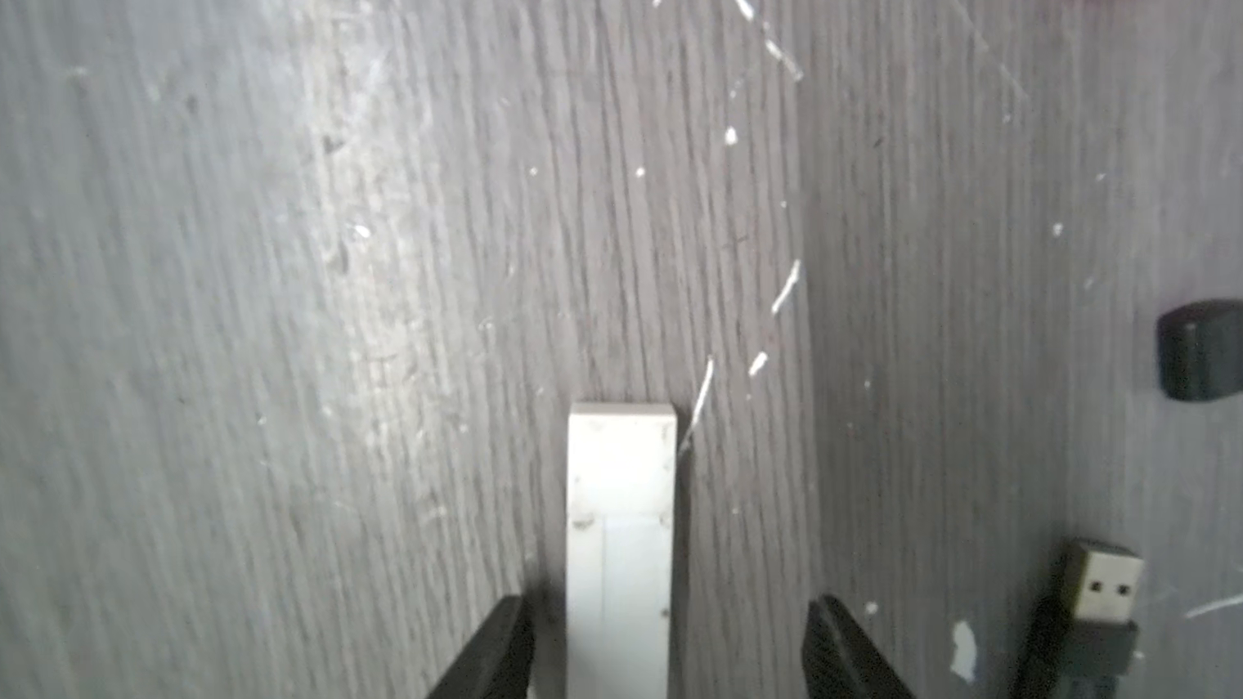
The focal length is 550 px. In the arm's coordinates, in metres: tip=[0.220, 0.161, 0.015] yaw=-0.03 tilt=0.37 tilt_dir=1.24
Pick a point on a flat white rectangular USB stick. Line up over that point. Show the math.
Flat white rectangular USB stick: pixel (621, 492)
Where the gripper would land: (679, 605)
Gap right in the image: about -0.011 m
Gap up in the image: about 0.023 m
Image right, in the arm's axes = (cos(yaw), sin(yaw)) = (cos(-0.03), sin(-0.03)) = (1.000, -0.030)
Image up, in the arm's axes = (-sin(yaw), cos(yaw)) = (0.030, 1.000)
Move = gap right * image right + gap up * image up = -0.011 * (1.000, -0.030) + 0.023 * (0.030, 1.000) = (-0.010, 0.023) m
New position = tip + move = (0.220, 0.161) + (-0.010, 0.023) = (0.210, 0.184) m
Distance to move = sqrt((-0.010)^2 + 0.023^2) = 0.025 m
Lined up before moving (within 0.02 m)? 0.025 >= 0.02, so no
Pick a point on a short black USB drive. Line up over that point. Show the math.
Short black USB drive: pixel (1079, 651)
Where the gripper would land: (679, 605)
Gap right in the image: about 0.073 m
Gap up in the image: about -0.009 m
Image right, in the arm's axes = (cos(yaw), sin(yaw)) = (cos(-0.03), sin(-0.03)) = (1.000, -0.030)
Image up, in the arm's axes = (-sin(yaw), cos(yaw)) = (0.030, 1.000)
Move = gap right * image right + gap up * image up = 0.073 * (1.000, -0.030) + (-0.009) * (0.030, 1.000) = (0.073, -0.011) m
New position = tip + move = (0.220, 0.161) + (0.073, -0.011) = (0.293, 0.150) m
Distance to move = sqrt(0.073^2 + (-0.011)^2) = 0.074 m
Lined up before moving (within 0.02 m)? 0.074 >= 0.02, so no
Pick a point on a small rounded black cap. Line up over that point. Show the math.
Small rounded black cap: pixel (1213, 348)
Where the gripper would land: (679, 605)
Gap right in the image: about 0.093 m
Gap up in the image: about 0.044 m
Image right, in the arm's axes = (cos(yaw), sin(yaw)) = (cos(-0.03), sin(-0.03)) = (1.000, -0.030)
Image up, in the arm's axes = (-sin(yaw), cos(yaw)) = (0.030, 1.000)
Move = gap right * image right + gap up * image up = 0.093 * (1.000, -0.030) + 0.044 * (0.030, 1.000) = (0.094, 0.041) m
New position = tip + move = (0.220, 0.161) + (0.094, 0.041) = (0.314, 0.202) m
Distance to move = sqrt(0.094^2 + 0.041^2) = 0.103 m
Lined up before moving (within 0.02 m)? 0.103 >= 0.02, so no
